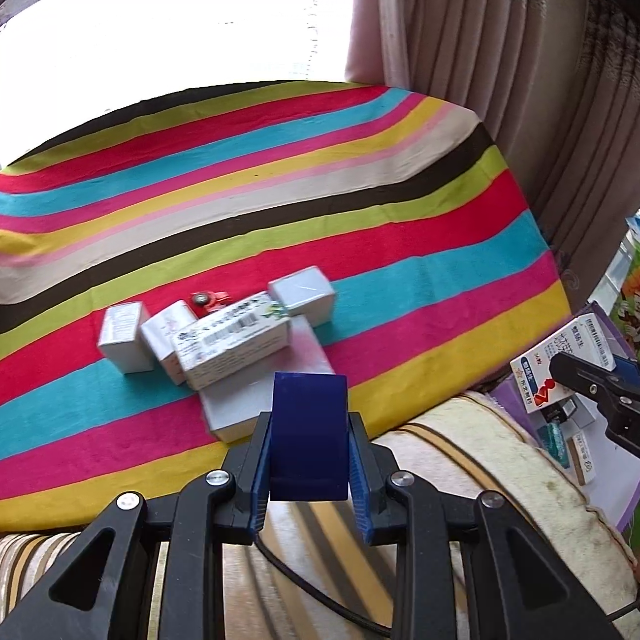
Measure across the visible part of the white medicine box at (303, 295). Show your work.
True span ≈ 4.7 cm
Edges: (293, 273), (316, 325)
Span in pixels = √((316 - 293)² + (325 - 273)²) = 57 px
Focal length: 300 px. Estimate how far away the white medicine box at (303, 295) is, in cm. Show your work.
Distance from the camera = focal length × true span / span in pixels = 300 × 4.7 / 57 = 24.7 cm
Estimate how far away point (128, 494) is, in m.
0.06
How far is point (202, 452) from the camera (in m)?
0.20
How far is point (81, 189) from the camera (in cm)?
36.6
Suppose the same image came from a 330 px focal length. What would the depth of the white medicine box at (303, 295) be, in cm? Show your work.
Distance from the camera = focal length × true span / span in pixels = 330 × 4.7 / 57 = 27.2 cm
